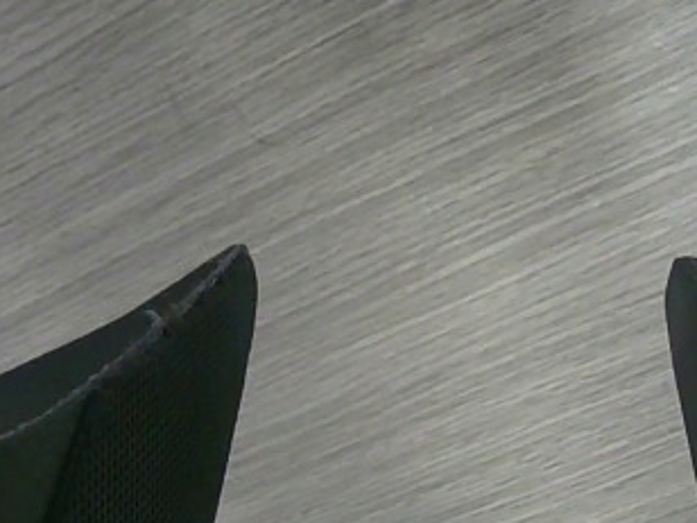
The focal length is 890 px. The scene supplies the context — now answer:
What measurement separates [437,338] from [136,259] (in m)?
0.083

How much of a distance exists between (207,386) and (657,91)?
0.438ft

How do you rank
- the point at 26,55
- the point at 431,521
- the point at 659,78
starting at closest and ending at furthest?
the point at 659,78, the point at 26,55, the point at 431,521

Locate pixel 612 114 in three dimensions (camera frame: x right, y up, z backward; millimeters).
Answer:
(64, 36, -209)

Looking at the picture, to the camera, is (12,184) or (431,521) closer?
(12,184)

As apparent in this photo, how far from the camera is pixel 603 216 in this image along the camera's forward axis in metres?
0.221

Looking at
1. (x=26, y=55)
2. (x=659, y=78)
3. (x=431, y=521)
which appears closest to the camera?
(x=659, y=78)

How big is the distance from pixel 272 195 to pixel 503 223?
60mm

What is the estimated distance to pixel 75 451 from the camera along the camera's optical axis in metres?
0.088

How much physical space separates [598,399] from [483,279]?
4.9 cm

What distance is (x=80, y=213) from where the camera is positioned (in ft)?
0.805

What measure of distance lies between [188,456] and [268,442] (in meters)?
0.151

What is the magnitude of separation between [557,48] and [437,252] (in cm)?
6.2

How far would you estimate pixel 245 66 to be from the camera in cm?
21.9

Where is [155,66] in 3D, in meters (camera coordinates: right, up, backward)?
(-0.047, 0.048, -0.223)

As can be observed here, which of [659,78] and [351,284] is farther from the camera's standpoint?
[351,284]

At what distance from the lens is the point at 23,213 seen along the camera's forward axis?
248mm

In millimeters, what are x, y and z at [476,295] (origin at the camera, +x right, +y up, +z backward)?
(34, -9, -237)

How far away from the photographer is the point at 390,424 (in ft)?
0.855

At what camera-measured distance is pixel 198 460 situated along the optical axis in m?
0.124

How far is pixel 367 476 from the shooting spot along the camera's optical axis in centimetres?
27.0

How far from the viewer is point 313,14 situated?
0.210m
